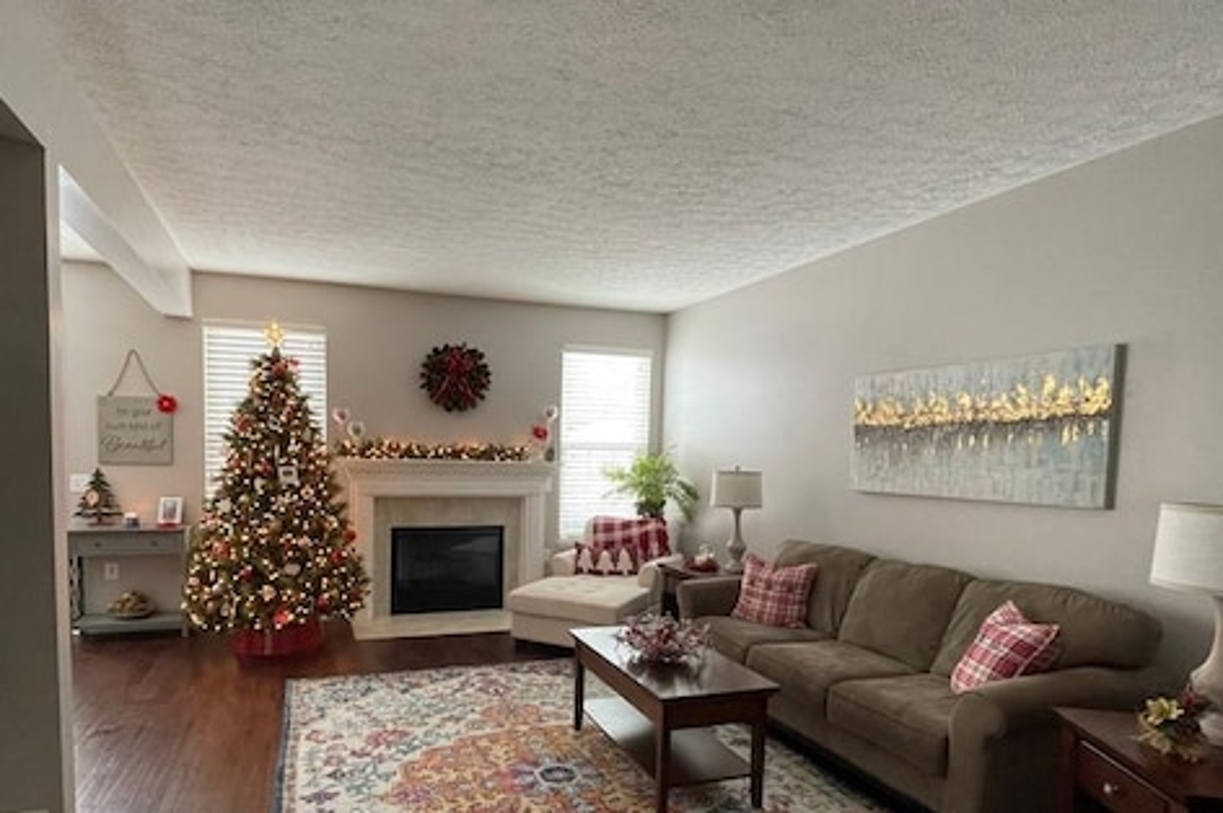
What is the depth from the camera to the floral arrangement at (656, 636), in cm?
307.2
